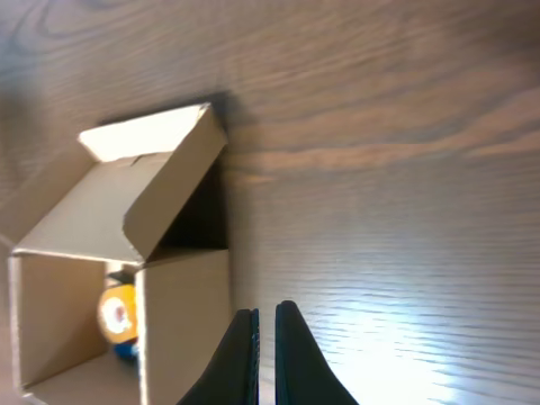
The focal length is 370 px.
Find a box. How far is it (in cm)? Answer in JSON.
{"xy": [82, 225], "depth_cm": 32.9}
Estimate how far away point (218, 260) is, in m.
0.317
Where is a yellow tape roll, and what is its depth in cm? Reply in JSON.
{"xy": [118, 307], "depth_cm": 37.1}
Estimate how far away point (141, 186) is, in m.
0.339
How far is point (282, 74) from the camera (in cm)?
30.0
